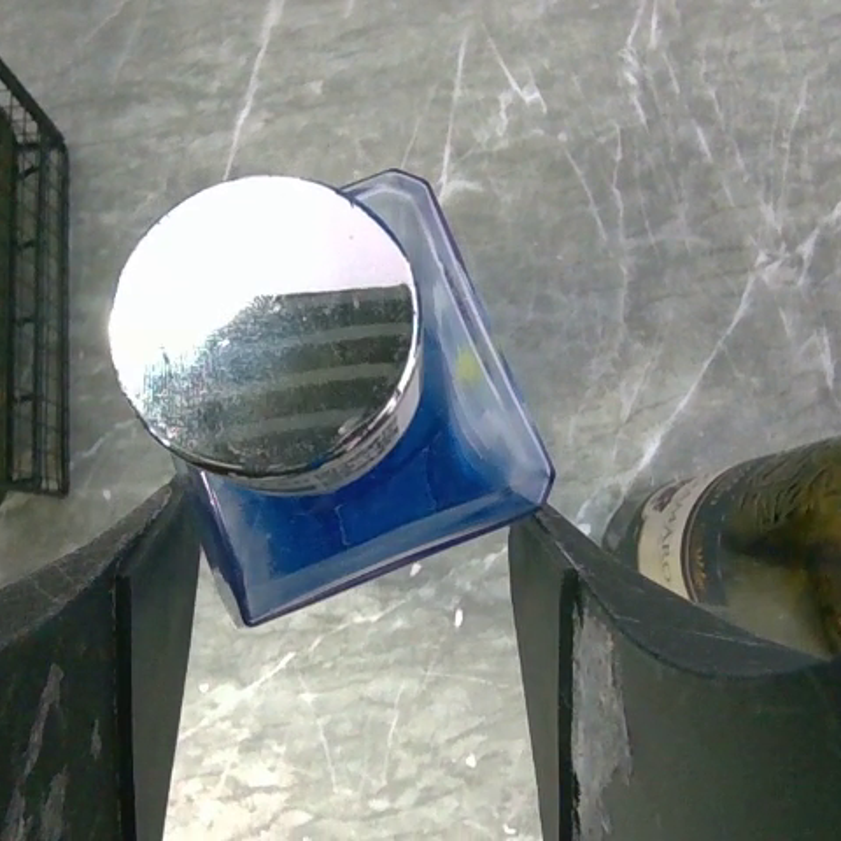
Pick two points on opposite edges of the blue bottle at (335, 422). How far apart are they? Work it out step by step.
Actual size: about 7.0 cm
Edge pixels: (232, 183), (397, 566)
Size in pixels = sqrt((397 - 232)^2 + (566 - 183)^2) = 417 px
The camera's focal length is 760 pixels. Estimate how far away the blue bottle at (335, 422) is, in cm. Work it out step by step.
Distance = focal length * actual size / size in pixels = 760 * 7.0 / 417 = 12.8 cm
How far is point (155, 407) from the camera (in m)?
0.106
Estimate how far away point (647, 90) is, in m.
0.426
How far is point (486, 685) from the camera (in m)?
0.371
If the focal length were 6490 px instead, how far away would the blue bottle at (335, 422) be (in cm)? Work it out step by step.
Distance = focal length * actual size / size in pixels = 6490 * 7.0 / 417 = 108.9 cm
